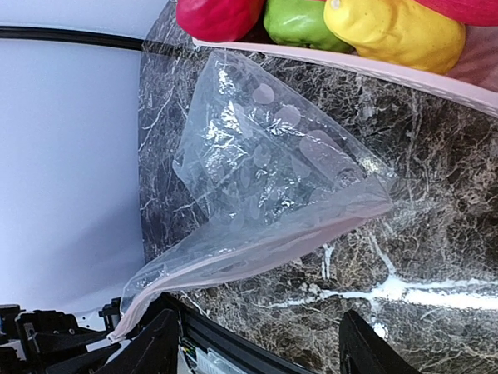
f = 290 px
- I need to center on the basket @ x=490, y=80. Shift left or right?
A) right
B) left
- A) right
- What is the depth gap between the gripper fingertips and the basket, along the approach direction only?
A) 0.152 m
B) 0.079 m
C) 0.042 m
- B) 0.079 m
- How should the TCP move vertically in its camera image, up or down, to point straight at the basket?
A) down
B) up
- B) up
